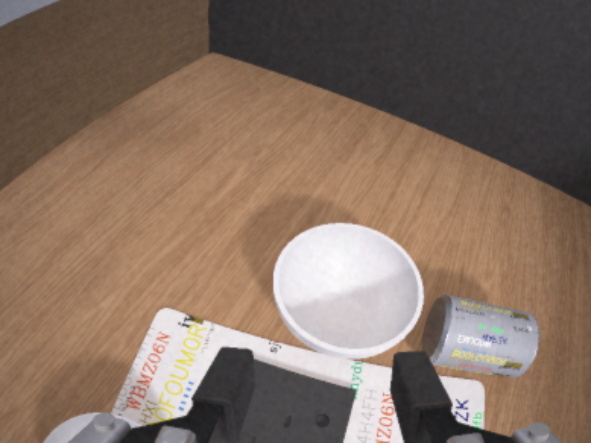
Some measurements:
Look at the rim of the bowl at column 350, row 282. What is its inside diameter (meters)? 0.14
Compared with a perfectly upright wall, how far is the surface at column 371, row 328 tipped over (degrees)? 51
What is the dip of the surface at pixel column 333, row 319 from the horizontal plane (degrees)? 0
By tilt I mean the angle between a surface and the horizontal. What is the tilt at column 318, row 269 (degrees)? 45
